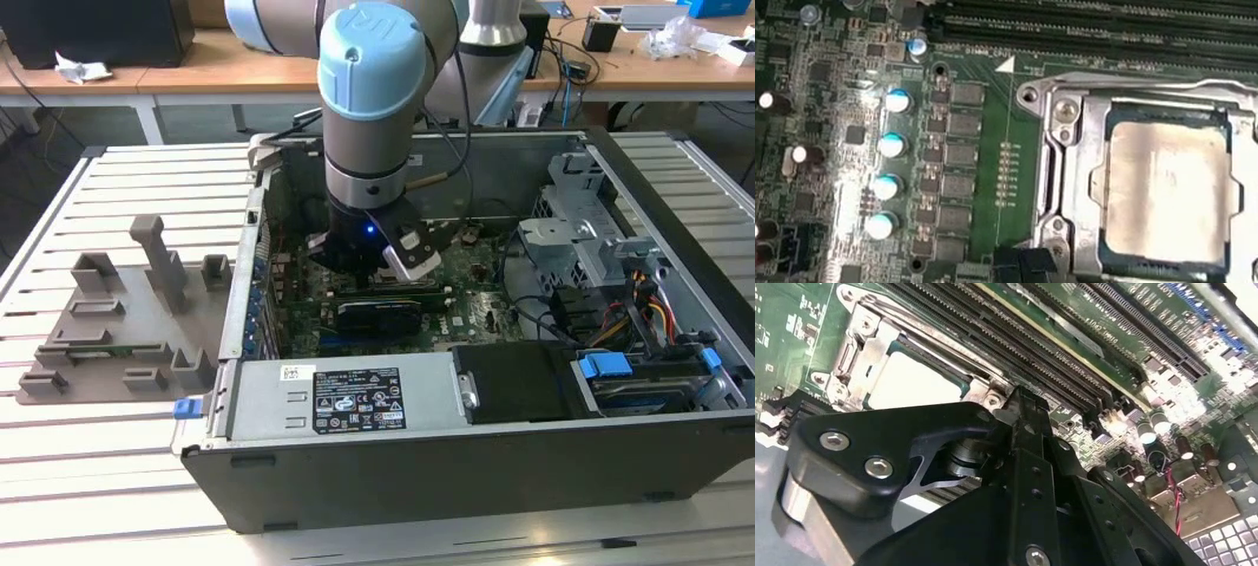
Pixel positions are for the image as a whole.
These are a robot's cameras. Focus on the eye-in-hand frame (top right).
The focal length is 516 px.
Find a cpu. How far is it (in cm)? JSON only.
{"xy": [1167, 201], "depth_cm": 16.8}
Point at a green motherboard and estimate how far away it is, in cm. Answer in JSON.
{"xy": [965, 132], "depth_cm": 17.4}
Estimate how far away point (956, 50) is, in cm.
18.7
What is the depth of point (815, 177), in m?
0.18
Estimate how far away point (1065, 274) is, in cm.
16.5
